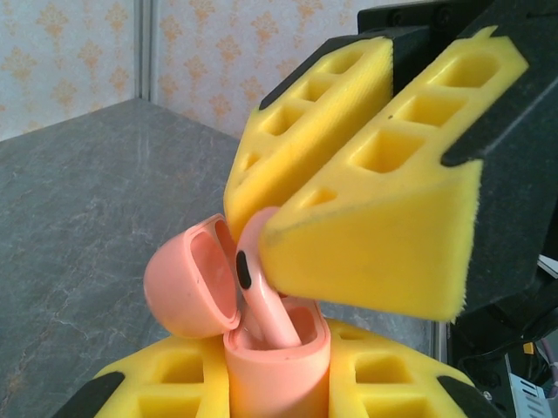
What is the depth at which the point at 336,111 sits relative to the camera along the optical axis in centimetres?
8.3

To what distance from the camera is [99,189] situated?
1.673 feet

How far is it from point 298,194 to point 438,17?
7.2 cm

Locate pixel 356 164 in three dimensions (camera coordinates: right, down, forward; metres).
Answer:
(0.015, -0.009, 0.065)

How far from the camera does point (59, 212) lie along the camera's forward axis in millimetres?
454

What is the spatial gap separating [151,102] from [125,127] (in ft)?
0.463

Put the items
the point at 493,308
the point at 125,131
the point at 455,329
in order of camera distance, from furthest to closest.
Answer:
the point at 125,131, the point at 455,329, the point at 493,308

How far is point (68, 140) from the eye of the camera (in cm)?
59.0

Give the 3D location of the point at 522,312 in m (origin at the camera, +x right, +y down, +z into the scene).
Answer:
(0.258, 0.107, 0.354)

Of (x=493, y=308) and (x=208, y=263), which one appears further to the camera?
(x=493, y=308)

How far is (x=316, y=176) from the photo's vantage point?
0.066 meters

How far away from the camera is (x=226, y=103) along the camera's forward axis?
0.777m

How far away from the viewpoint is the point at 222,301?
69 millimetres

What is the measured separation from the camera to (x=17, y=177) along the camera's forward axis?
0.488m

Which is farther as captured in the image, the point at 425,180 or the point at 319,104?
the point at 319,104

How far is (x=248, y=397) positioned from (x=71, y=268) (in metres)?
0.402
